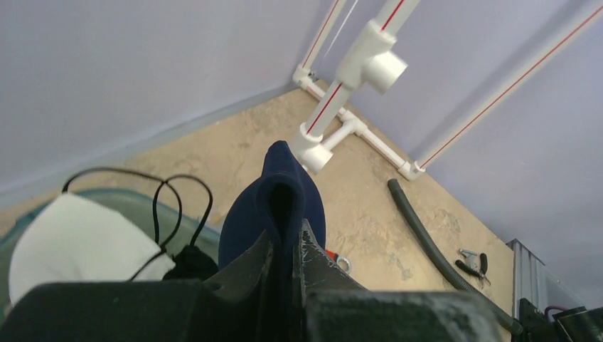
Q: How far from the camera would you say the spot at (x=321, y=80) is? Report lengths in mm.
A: around 877 millimetres
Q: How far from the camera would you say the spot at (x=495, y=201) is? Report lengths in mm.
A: around 810 millimetres
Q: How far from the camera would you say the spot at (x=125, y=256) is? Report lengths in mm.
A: around 295 millimetres
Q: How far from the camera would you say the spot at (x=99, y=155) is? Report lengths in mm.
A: around 431 millimetres
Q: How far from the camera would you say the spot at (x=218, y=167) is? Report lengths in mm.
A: around 517 millimetres
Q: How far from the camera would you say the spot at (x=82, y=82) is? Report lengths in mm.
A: around 342 millimetres
